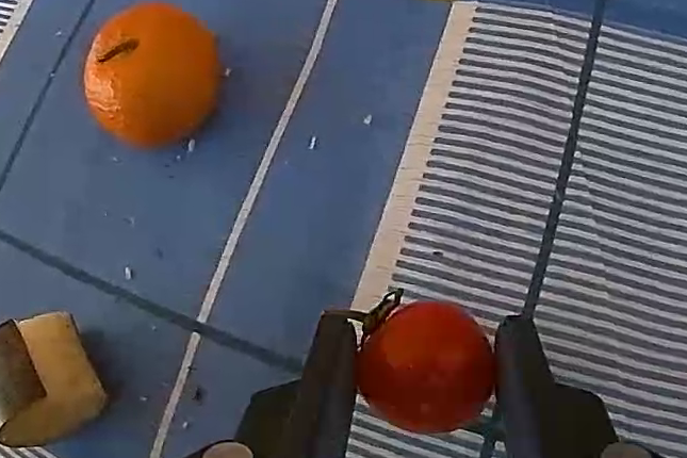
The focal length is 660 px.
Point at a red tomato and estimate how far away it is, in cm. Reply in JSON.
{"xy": [423, 370], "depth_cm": 10.9}
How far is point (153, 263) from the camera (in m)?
0.165
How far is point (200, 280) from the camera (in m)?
0.161
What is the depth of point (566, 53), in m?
0.167
